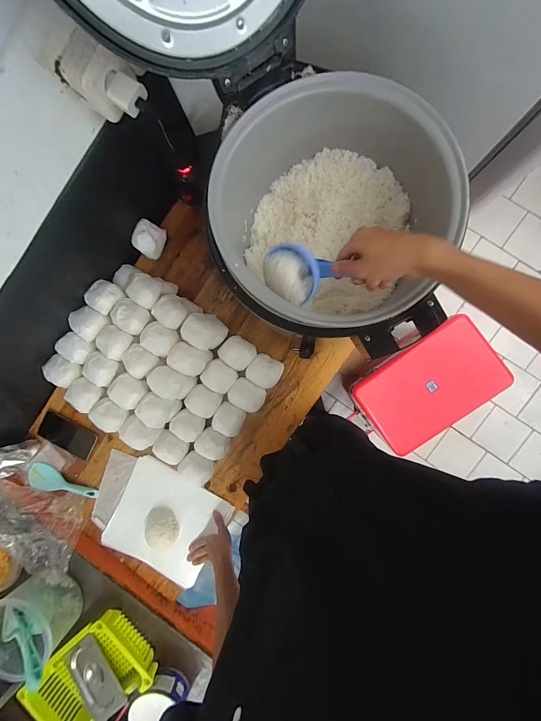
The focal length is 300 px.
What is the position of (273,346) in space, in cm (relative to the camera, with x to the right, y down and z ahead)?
(0.7, -3.4, 75.8)

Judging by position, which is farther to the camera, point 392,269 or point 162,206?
point 162,206

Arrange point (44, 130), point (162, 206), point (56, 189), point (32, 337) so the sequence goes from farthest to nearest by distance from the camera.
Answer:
point (162, 206) → point (32, 337) → point (56, 189) → point (44, 130)

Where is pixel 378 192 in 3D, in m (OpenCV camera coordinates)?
(0.198, -0.310, 0.550)

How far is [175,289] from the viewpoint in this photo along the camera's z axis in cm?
75.4

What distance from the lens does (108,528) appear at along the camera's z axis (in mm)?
784

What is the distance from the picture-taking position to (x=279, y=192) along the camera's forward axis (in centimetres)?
59.8

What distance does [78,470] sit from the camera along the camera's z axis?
2.618ft

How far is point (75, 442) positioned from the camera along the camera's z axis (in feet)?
3.319

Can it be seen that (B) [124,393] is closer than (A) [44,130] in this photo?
No

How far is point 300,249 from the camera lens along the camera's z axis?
0.441 metres

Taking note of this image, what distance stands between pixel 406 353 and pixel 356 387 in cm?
21.7

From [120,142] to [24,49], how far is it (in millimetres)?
181

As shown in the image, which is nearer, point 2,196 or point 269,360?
point 2,196

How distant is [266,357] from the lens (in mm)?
728

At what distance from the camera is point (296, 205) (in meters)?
0.602

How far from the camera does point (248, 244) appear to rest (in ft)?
2.007

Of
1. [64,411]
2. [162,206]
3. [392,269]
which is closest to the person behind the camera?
[392,269]

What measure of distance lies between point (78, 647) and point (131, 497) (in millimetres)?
383

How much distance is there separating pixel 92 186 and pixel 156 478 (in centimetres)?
65.4

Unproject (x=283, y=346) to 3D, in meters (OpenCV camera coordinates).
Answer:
(0.033, -0.036, 0.752)

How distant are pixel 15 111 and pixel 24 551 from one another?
0.886 metres

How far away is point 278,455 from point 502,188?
659 millimetres
